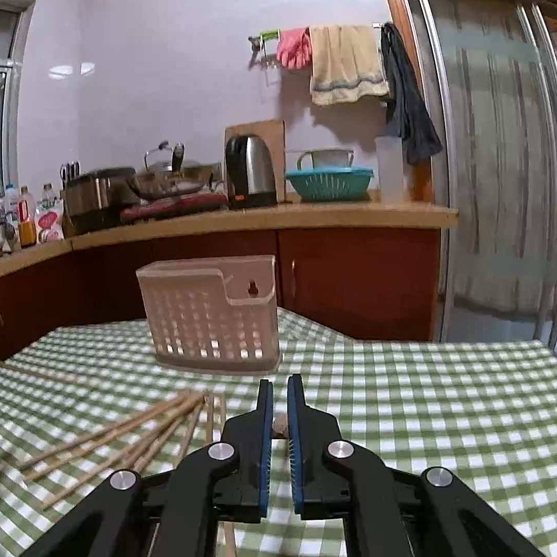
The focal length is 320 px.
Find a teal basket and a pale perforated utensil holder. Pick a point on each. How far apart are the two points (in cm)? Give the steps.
Teal basket: at (322, 184), depth ~ 92.3 cm
Pale perforated utensil holder: at (211, 310), depth ~ 39.0 cm
Difference in the image plane ~ 44.9 cm
Depth difference = 92.3 - 39.0 = 53.3 cm
Straight-line distance = sqrt(difference in the image plane**2 + depth difference**2) = sqrt(44.9**2 + 53.3**2) = 69.7 cm
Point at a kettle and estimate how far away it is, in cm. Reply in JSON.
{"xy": [251, 186], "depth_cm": 85.7}
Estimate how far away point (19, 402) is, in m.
0.354
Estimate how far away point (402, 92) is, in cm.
87.4
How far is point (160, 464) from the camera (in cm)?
27.0
